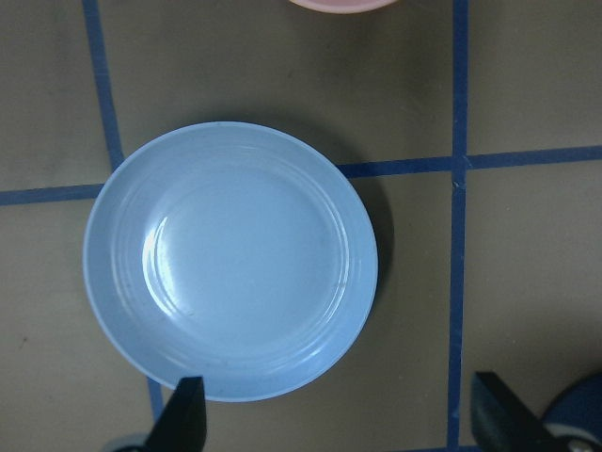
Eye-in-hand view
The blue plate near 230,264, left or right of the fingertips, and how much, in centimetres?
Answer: 6.5 centimetres to the left
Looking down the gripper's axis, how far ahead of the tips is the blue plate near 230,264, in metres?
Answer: approximately 0.159 metres
